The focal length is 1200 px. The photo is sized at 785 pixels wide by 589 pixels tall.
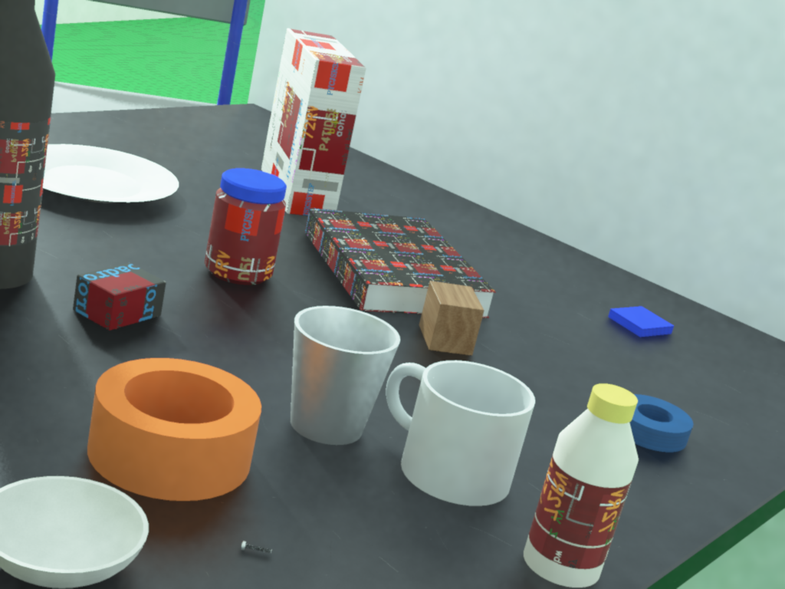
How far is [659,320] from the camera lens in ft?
4.257

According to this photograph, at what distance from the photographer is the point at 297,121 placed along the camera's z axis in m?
1.378

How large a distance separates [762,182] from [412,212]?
419 millimetres

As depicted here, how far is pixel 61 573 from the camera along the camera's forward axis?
0.663 metres

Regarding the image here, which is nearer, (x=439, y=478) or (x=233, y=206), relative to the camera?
(x=439, y=478)

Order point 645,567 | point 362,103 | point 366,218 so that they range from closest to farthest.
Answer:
point 645,567 < point 366,218 < point 362,103

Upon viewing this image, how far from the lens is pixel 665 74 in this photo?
1.394 m

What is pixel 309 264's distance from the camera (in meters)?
1.254

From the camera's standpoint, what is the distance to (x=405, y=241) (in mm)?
1295

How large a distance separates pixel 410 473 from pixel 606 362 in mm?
360

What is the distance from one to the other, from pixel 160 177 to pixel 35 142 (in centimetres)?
36.7

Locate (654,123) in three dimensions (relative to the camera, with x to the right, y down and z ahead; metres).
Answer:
(0.307, -0.200, 1.412)

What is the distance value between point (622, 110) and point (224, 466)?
81.0 cm

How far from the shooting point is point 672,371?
47.17 inches

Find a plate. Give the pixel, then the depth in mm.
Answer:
(105,175), 1364 mm

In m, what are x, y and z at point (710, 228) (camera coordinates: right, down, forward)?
(0.367, -0.077, 1.388)

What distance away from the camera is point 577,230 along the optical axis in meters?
1.501
